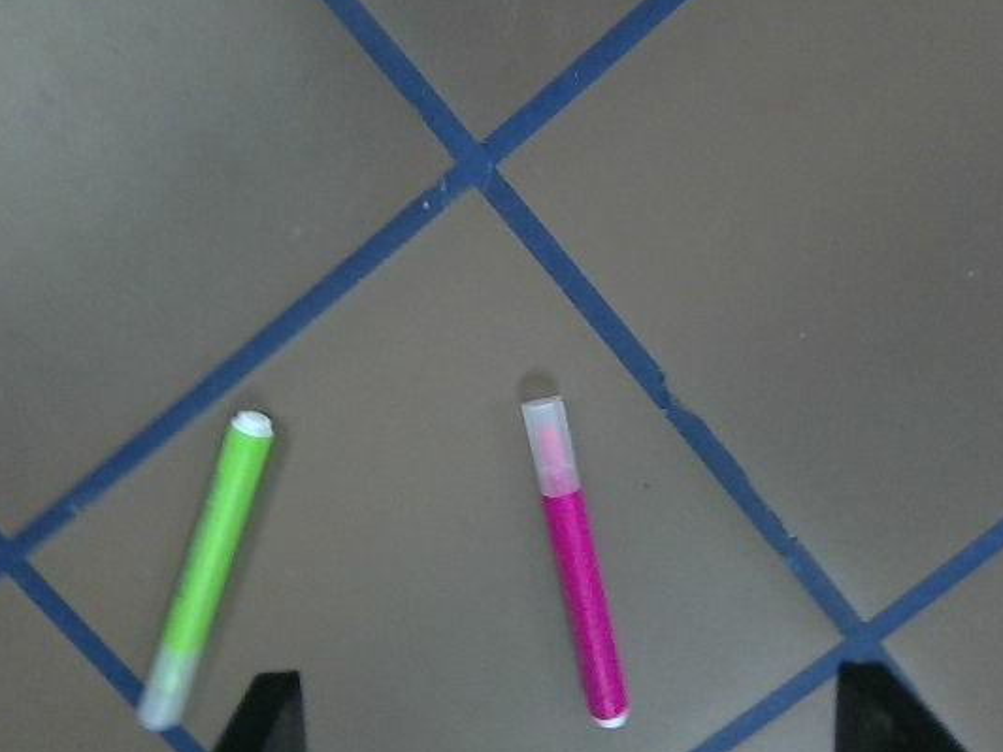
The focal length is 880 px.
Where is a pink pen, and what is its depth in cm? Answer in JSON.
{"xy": [547, 432], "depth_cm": 32.1}
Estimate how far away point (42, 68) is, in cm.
31.6
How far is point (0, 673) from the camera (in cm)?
35.3
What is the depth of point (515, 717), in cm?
34.9
